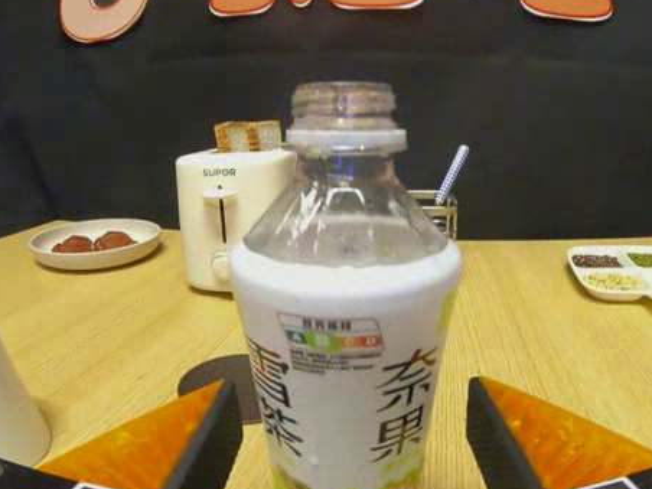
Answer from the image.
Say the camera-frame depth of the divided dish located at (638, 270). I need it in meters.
Approximately 0.468 meters.
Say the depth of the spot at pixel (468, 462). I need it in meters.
Approximately 0.242 meters.
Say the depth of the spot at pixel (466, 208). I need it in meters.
Approximately 0.705 meters.
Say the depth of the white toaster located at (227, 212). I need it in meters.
Approximately 0.466 meters.
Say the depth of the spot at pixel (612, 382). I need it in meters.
Approximately 0.300 meters.
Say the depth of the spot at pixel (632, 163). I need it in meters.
Approximately 0.617 meters.
